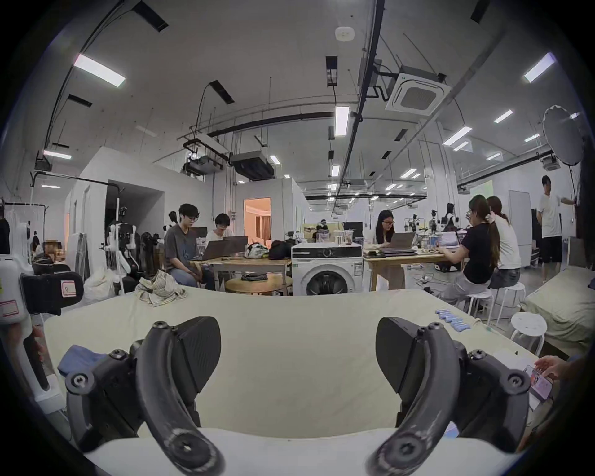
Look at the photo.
Given the surface at (252, 327) and the surface at (382, 234), return the one farther from the camera. Format: JSON

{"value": "surface at (382, 234)"}

What's the spatial distance between the surface at (382, 234) and the surface at (264, 206)? Give it in feet. Format: JSON

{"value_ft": 17.1}

please estimate depth for the surface at (337, 351)
Give it in feet. Format: JSON

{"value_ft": 1.6}

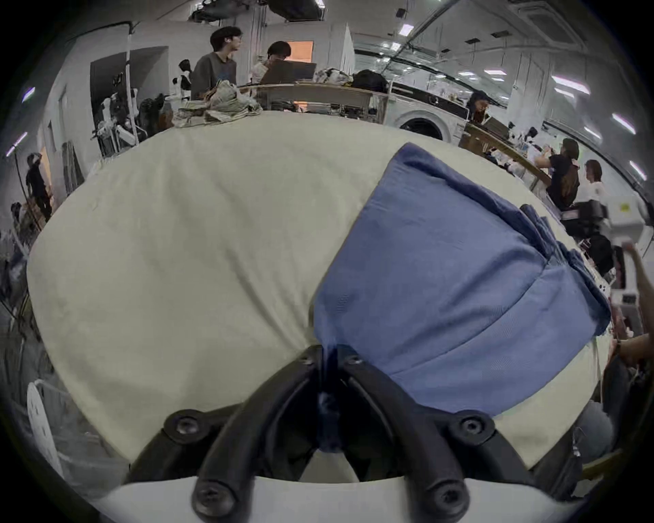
Given the surface at (358, 165) and the surface at (239, 203), return the one farther from the camera. Format: JSON

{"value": "surface at (358, 165)"}

What's the spatial distance between the surface at (239, 203) and the surface at (380, 129)? Give it in feet. Format: JSON

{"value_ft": 2.2}

please estimate depth for the surface at (373, 319)
Give it in feet. Format: JSON

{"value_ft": 0.5}

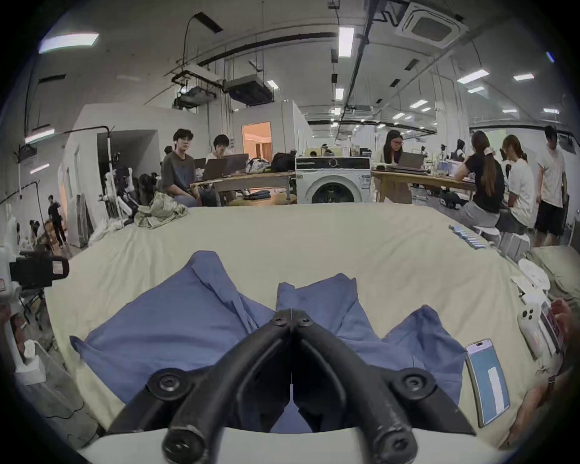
Given the surface at (408, 235) and the surface at (200, 277), return the one farther from the camera. Format: JSON

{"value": "surface at (408, 235)"}

What's the spatial distance between the surface at (200, 277) and the surface at (408, 235)? Give it in feet. Format: JSON

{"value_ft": 2.1}

please estimate depth for the surface at (236, 148)
Give it in feet. Format: JSON

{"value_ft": 19.0}

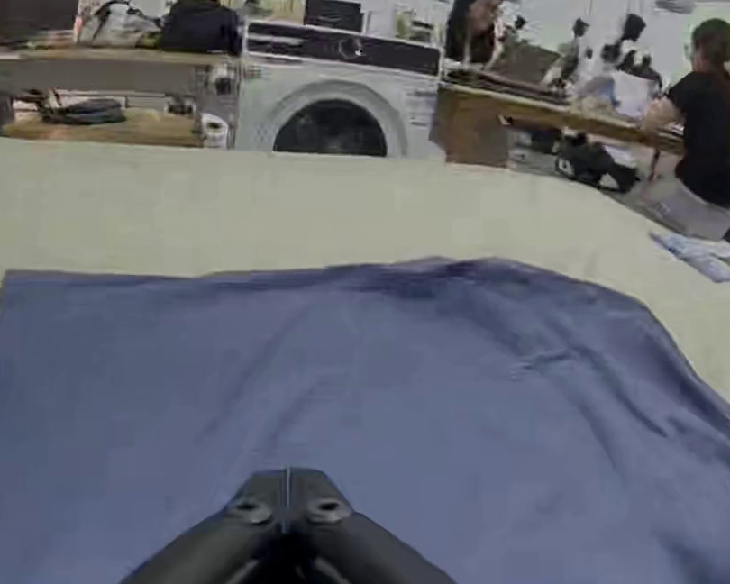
Given the surface at (710, 434) and the surface at (572, 11), return the one farther from the camera. Format: JSON

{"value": "surface at (572, 11)"}

What's the spatial distance between the surface at (248, 197) and the surface at (312, 31)? Give it in feet. Format: JSON

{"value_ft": 2.5}

please estimate depth for the surface at (258, 369)
Give it in feet. Format: JSON

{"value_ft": 1.2}

